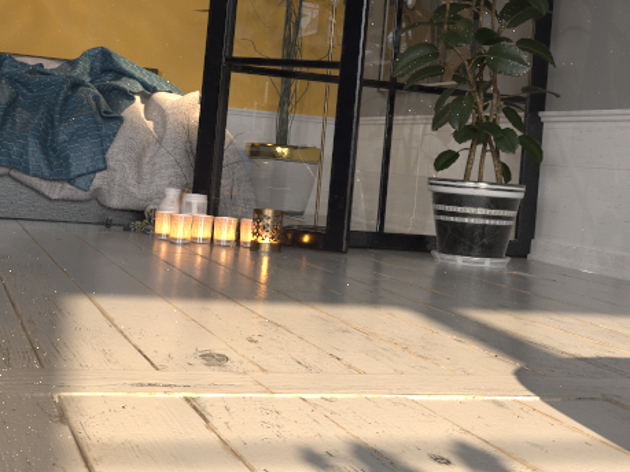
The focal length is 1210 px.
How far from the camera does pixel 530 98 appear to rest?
15.9ft

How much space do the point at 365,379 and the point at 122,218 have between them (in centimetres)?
323

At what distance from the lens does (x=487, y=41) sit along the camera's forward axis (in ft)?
14.1

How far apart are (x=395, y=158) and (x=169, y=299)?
2.22 metres

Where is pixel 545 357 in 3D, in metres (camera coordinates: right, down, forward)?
(0.41, 0.22, 2.18)

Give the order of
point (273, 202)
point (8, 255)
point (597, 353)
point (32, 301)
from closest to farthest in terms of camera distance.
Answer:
point (597, 353)
point (32, 301)
point (8, 255)
point (273, 202)

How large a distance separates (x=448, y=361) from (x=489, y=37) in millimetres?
2426

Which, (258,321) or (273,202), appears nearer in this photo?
(258,321)

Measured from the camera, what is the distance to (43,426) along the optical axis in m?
1.39

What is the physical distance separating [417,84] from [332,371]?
2960mm

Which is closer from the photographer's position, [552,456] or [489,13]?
[552,456]

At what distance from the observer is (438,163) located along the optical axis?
442cm

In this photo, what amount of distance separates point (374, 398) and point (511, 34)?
3.37 meters

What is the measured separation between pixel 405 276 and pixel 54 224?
1671 millimetres

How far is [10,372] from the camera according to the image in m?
1.67

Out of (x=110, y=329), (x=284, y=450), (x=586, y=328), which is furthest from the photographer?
(x=586, y=328)

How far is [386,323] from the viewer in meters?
2.50

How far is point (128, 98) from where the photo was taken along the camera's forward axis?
4.99 meters

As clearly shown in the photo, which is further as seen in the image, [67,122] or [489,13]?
[67,122]

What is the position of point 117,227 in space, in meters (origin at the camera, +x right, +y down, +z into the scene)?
(-0.76, -0.04, 4.83)

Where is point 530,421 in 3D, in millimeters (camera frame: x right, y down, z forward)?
(282, 242, 1599)

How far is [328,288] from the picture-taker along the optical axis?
10.2 feet

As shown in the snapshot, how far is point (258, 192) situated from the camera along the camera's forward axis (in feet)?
14.4
